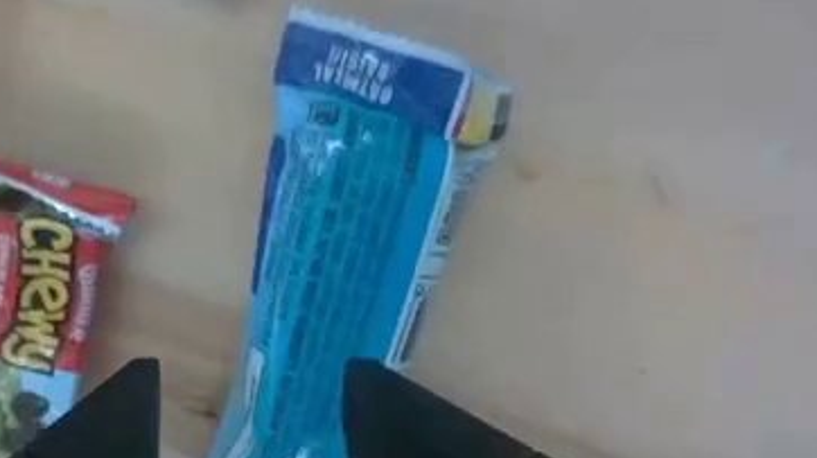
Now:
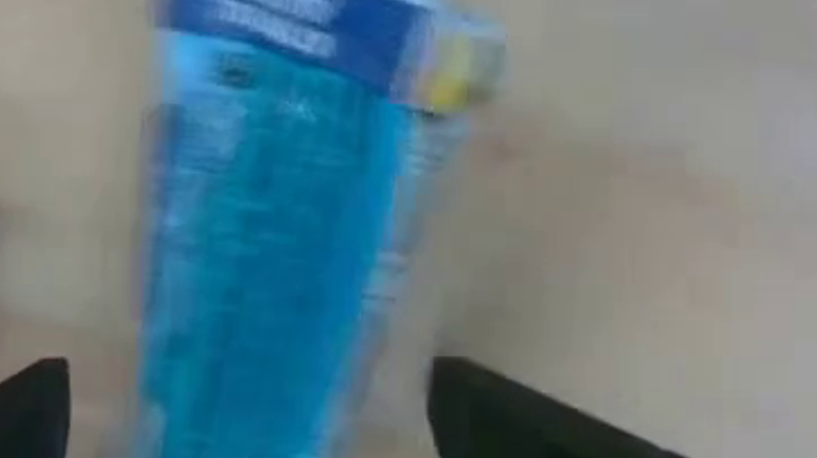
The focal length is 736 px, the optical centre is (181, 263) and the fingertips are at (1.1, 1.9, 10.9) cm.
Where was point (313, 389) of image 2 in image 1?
[372, 343]
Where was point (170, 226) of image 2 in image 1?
[275, 219]
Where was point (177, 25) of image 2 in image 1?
[284, 82]
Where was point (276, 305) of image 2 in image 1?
[347, 279]
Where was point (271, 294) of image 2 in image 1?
[344, 271]
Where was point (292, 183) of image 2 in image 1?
[360, 190]
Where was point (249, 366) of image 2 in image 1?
[325, 325]
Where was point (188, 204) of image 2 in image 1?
[285, 207]
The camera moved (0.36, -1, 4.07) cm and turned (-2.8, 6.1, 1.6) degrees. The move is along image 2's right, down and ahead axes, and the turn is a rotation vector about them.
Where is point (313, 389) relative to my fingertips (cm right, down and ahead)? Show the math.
Same point in image 1: (372, 343)
Lens distortion: small
Corrected for the turn = (372, 343) rotated by (2.8, -6.1, -1.6) degrees = (291, 301)
Parallax in y = 301 - 389 = -88 px
Pixels from centre = 301 - 263 = 38 px
Depth = (focal length * move down - pixels from centre * move ahead) / parallax = (736 * (-1) - 38 * 4.07) / (-88) = (-736 - 154.66) / (-88) = -890.66 / (-88) = 10.1 cm
Right of the camera = (x - centre x) * depth / focal length = (313 - 181) * 10.1 / 736 = 1.8 cm
Down from the camera = (y - centre y) * depth / focal length = (389 - 263) * 10.1 / 736 = 1.7 cm
From the fingertips = (right, down, depth) - fingertips = (1.8, 1.7, 10.1) - (1.1, 1.9, 10.9) = (0.7, -0.2, -0.8) cm
Is that point where the fingertips would close? yes
